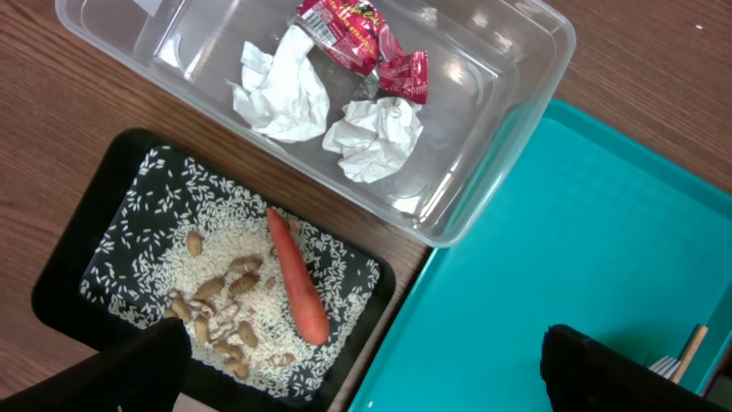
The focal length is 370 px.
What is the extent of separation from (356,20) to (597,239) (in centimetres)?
31.1

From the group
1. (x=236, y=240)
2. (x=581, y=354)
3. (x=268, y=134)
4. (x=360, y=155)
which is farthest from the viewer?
(x=236, y=240)

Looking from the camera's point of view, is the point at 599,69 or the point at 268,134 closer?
the point at 268,134

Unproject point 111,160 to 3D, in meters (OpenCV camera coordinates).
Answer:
(-0.235, -0.043, 0.337)

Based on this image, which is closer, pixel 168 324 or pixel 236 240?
pixel 168 324

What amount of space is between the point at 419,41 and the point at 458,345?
0.969ft

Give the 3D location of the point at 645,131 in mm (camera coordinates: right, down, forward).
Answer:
(277, -76, 367)

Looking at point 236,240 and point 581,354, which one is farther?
point 236,240

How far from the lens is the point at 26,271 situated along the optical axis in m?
0.34

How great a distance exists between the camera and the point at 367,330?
0.36 meters

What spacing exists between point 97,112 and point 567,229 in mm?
463

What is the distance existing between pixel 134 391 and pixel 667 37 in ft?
1.62

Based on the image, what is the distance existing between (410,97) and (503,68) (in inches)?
4.22

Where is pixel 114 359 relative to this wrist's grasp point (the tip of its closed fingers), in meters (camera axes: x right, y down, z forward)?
(-0.047, -0.005, -0.026)

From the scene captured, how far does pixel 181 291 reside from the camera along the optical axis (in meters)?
0.35

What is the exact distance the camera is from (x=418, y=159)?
0.35 metres

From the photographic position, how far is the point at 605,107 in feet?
1.20

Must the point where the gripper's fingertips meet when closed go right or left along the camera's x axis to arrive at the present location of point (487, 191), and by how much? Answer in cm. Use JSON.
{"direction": "right", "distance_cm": 8.4}

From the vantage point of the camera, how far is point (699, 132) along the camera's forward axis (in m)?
0.37

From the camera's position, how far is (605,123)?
365 mm

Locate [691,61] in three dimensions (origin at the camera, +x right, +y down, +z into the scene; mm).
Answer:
(322, -145, 366)

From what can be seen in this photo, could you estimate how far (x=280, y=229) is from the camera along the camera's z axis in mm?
332

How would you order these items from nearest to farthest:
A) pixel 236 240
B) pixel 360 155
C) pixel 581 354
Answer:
1. pixel 581 354
2. pixel 360 155
3. pixel 236 240

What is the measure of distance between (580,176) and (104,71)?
1.522ft

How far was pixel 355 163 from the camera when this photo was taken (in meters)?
0.32

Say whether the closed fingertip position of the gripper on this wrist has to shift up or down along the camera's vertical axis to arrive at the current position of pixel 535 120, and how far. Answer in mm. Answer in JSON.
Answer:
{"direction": "up", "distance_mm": 93}

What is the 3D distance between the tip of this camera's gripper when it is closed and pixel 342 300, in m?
0.27
